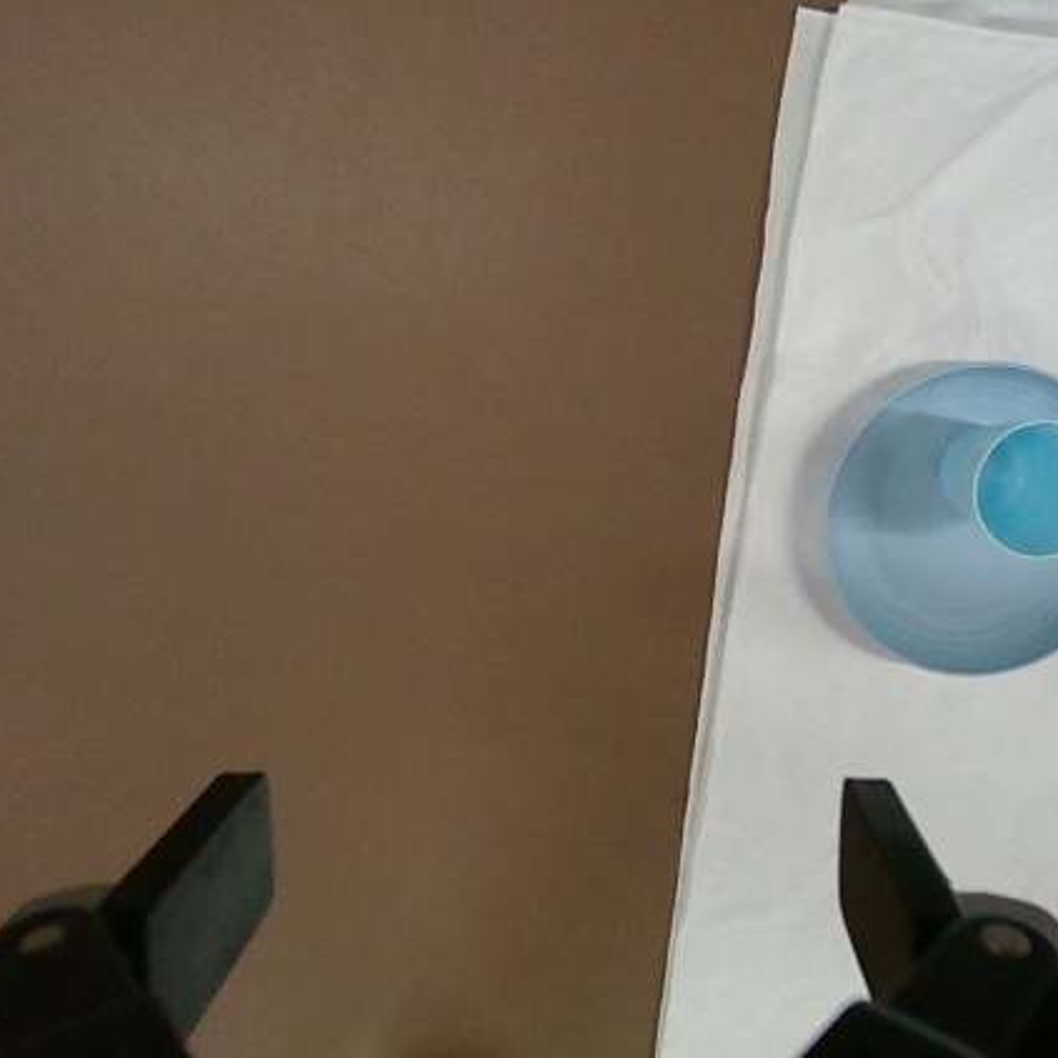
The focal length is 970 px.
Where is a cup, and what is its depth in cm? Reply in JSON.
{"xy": [1034, 483], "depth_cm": 57.2}
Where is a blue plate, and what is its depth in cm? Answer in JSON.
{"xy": [954, 606], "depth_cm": 61.7}
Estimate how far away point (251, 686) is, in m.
0.633
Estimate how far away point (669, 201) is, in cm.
58.5
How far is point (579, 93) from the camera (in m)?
0.574
